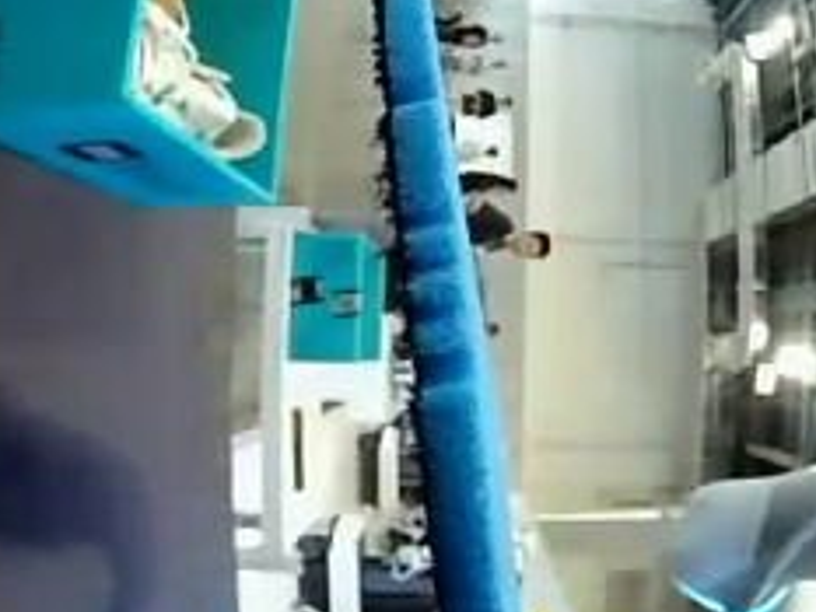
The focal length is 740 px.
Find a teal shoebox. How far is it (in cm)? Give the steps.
Location: (337, 285)
Opposite edges: (337, 236), (337, 361)
Apparent span = 361 - 236 = 125 px
True span: about 27.4 cm
Distance = focal length * true span / apparent span = 740 * 27.4 / 125 = 162.2 cm
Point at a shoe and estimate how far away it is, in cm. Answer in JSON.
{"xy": [176, 75], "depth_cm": 52.3}
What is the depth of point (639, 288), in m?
8.487
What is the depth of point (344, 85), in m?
5.212
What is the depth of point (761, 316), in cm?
861.9
